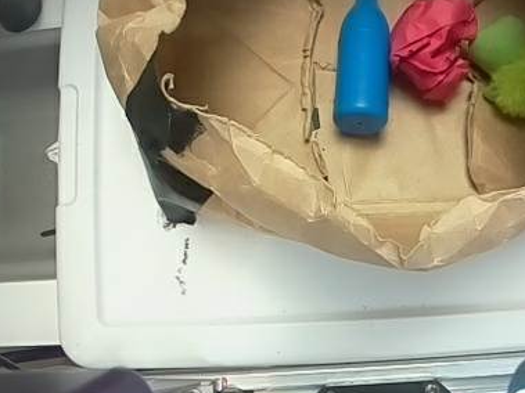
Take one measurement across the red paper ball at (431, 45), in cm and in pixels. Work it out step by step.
Real size ≈ 4.5 cm
Opposite edges: (391, 38), (462, 52)
Apparent size = √((462 − 391)² + (52 − 38)²) = 72 px
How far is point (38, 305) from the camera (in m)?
0.300
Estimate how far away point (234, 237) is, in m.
0.292
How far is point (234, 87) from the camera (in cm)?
30.0
